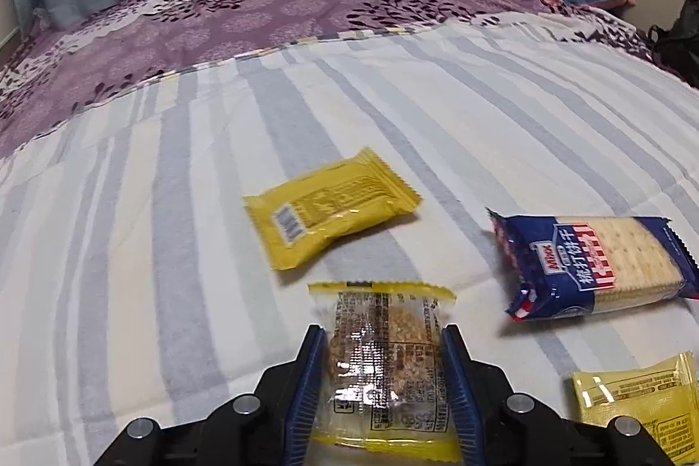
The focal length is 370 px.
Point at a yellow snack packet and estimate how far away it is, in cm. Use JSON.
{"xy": [346, 197], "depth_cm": 17.0}
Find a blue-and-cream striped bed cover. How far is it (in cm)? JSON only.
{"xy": [93, 282], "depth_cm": 15.4}
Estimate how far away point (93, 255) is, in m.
0.166
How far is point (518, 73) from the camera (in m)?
0.301
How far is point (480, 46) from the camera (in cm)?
35.7
